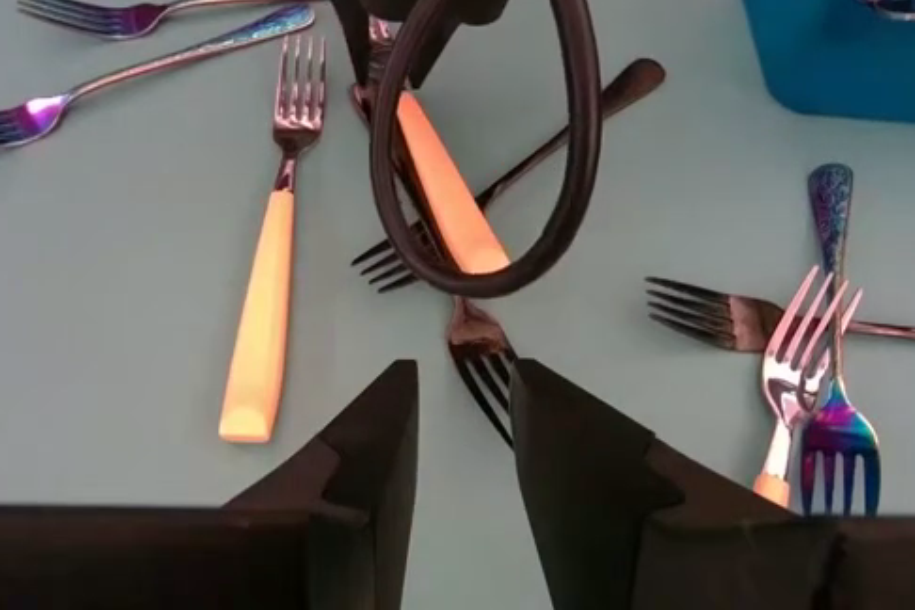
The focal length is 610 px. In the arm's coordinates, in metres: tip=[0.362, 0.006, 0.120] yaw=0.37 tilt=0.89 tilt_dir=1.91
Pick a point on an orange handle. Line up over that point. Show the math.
Orange handle: at (258, 354)
Where the gripper would land: (420, 510)
Offset right in the image ≈ -0.062 m
Offset up in the image ≈ 0.053 m
Image right, in the arm's axes = (cos(yaw), sin(yaw)) = (cos(0.37), sin(0.37)) = (0.932, 0.362)
Image up, in the arm's axes = (-sin(yaw), cos(yaw)) = (-0.362, 0.932)
Move = offset right · image right + offset up · image up = -0.062 · (0.932, 0.362) + 0.053 · (-0.362, 0.932) = (-0.077, 0.027) m
Goal = tip + move = (0.362, 0.006) + (-0.077, 0.027) = (0.285, 0.033) m
Distance to move = √((-0.077)² + 0.027²) = 0.082 m
Lined up before the move (within 0.02 m)? 0.082 ≥ 0.02, so no
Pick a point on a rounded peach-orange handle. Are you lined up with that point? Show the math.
Rounded peach-orange handle: at (772, 481)
Where the gripper would land: (420, 510)
Offset right in the image ≈ 0.127 m
Offset up in the image ≈ 0.010 m
Image right, in the arm's axes = (cos(yaw), sin(yaw)) = (cos(0.37), sin(0.37)) = (0.932, 0.362)
Image up, in the arm's axes = (-sin(yaw), cos(yaw)) = (-0.362, 0.932)
Move = offset right · image right + offset up · image up = 0.127 · (0.932, 0.362) + 0.010 · (-0.362, 0.932) = (0.115, 0.055) m
Goal = tip + move = (0.362, 0.006) + (0.115, 0.055) = (0.477, 0.061) m
Distance to move = √(0.115² + 0.055²) = 0.127 m
Lined up (within 0.02 m)? 0.127 ≥ 0.02, so no
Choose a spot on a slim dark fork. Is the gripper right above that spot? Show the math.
Slim dark fork: at (644, 74)
Where the gripper would land: (420, 510)
Offset right in the image ≈ 0.122 m
Offset up in the image ≈ 0.220 m
Image right, in the arm's axes = (cos(yaw), sin(yaw)) = (cos(0.37), sin(0.37)) = (0.932, 0.362)
Image up, in the arm's axes = (-sin(yaw), cos(yaw)) = (-0.362, 0.932)
Move = offset right · image right + offset up · image up = 0.122 · (0.932, 0.362) + 0.220 · (-0.362, 0.932) = (0.034, 0.249) m
Goal = tip + move = (0.362, 0.006) + (0.034, 0.249) = (0.396, 0.255) m
Distance to move = √(0.034² + 0.249²) = 0.251 m
Lined up (within 0.02 m)? 0.251 ≥ 0.02, so no
